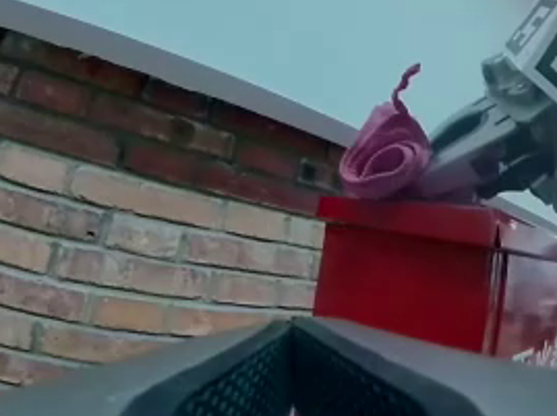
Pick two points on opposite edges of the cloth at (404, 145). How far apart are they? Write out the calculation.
Physical size ≈ 5.6 cm
Edge pixels: (367, 121), (428, 161)
Size in pixels = √((428 - 367)² + (161 - 121)²) = 73 px
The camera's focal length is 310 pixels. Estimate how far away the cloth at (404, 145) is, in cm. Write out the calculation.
Distance = focal length · physical size / size in pixels = 310 · 5.6 / 73 = 23.8 cm
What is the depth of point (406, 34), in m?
0.61
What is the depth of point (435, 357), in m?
0.07
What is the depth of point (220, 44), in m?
0.39
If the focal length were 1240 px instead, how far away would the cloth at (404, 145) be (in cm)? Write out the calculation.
Distance = focal length · physical size / size in pixels = 1240 · 5.6 / 73 = 95.1 cm
